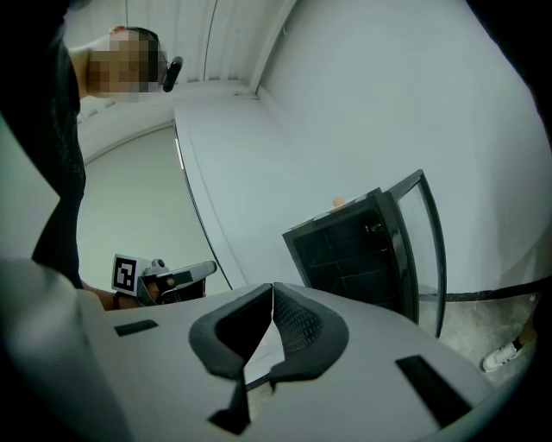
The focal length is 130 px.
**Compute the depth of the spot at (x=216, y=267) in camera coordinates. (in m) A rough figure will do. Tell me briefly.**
0.23 metres.

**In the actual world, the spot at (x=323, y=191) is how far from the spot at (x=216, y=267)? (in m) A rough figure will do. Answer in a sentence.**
My estimate is 1.13 metres.

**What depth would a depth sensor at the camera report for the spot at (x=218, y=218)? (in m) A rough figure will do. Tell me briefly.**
Approximately 0.83 metres.

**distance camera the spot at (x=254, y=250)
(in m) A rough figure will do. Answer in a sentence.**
It's about 0.87 metres away.

